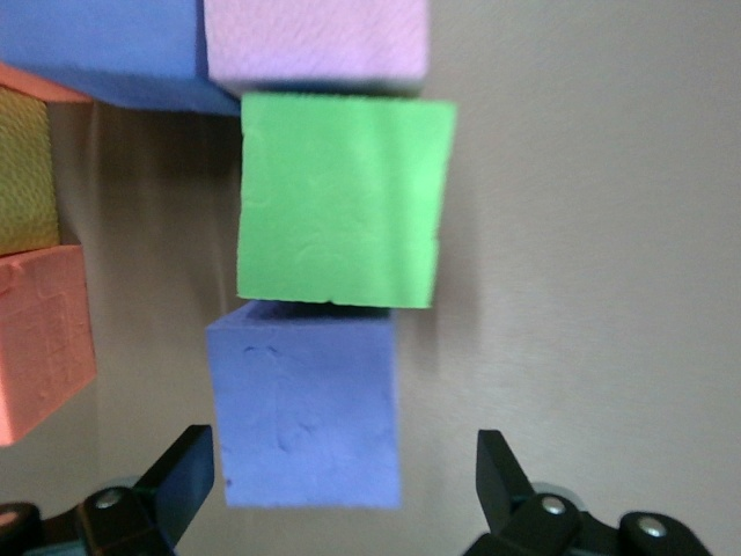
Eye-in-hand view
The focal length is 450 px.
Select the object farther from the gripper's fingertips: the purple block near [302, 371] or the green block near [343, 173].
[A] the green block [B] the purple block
[A] the green block
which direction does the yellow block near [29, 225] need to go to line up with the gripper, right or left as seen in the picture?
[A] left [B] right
[B] right
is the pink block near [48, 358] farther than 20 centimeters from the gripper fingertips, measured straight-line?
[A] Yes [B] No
[B] No
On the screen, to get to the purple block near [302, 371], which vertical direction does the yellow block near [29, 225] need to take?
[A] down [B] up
[A] down
